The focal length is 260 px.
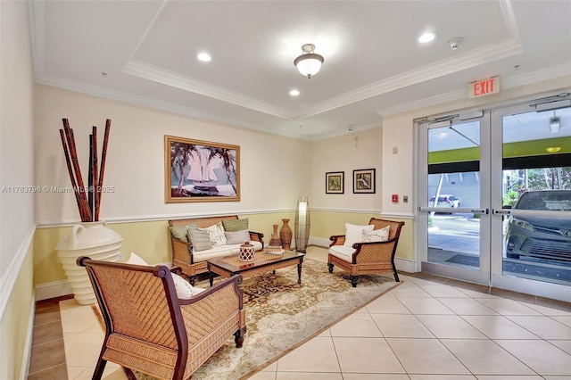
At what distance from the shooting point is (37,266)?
321 centimetres

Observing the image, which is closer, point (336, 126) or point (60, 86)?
point (60, 86)

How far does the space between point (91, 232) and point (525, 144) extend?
5.57 metres

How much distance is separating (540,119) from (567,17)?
1.45m

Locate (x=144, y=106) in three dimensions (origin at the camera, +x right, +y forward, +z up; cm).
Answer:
(-215, 406, 128)

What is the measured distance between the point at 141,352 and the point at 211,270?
1.61 metres

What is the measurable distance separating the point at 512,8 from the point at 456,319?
2.95 meters

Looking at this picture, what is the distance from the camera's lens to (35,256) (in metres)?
3.19

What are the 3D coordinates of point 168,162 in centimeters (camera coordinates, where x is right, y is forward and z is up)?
(-190, 429, 44)

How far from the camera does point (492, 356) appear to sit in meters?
2.18

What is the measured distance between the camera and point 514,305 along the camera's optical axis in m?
3.11

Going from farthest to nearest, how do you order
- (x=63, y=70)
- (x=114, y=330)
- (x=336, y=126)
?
(x=336, y=126)
(x=63, y=70)
(x=114, y=330)

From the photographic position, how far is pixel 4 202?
1231mm

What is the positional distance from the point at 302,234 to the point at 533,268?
3.70 meters

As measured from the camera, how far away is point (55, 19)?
2.29 m

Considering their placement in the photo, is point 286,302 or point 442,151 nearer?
point 286,302

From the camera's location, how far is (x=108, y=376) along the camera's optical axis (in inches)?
76.9

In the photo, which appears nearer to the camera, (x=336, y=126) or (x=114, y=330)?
(x=114, y=330)

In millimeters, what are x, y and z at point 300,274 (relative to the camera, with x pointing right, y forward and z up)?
(207, 3721, -1184)

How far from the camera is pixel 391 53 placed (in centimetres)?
306

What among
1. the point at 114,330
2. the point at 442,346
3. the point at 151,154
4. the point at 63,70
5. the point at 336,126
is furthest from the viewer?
the point at 336,126

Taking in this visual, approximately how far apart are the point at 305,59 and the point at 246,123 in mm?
2599

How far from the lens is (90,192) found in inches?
130
